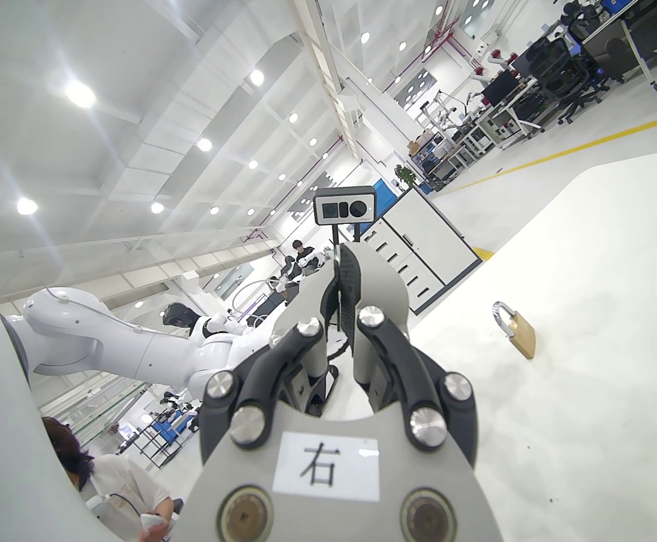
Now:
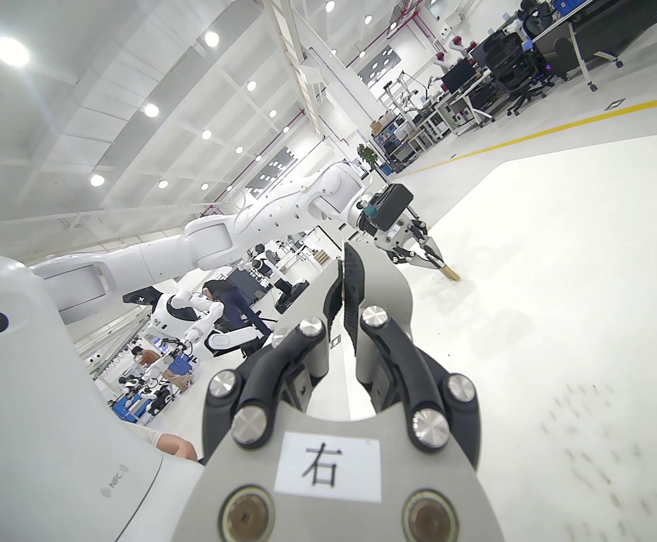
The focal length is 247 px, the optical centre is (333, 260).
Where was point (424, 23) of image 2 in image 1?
[459, 44]
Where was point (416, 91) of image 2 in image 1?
[454, 109]
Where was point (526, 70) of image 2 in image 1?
[576, 76]
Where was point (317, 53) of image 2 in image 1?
[354, 82]
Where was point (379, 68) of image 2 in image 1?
[414, 91]
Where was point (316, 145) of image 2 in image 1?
[354, 169]
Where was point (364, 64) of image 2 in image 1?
[400, 88]
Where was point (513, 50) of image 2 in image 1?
[558, 56]
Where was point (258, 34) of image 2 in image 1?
[298, 69]
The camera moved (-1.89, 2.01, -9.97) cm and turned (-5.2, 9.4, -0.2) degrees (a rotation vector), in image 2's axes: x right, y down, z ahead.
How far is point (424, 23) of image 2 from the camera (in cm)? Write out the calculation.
Same point in image 1: (459, 44)
Lens distortion: too large to triangulate
Estimated depth ≈ 541.7 cm
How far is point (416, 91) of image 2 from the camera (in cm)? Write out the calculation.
Same point in image 1: (454, 109)
Lens distortion: small
Corrected for the turn = (454, 109) rotated by (5.2, -9.4, 0.2) degrees = (413, 88)
Disparity in x = 413 − 416 = -3 px, too small to triangulate
Estimated depth ≈ 559.9 cm
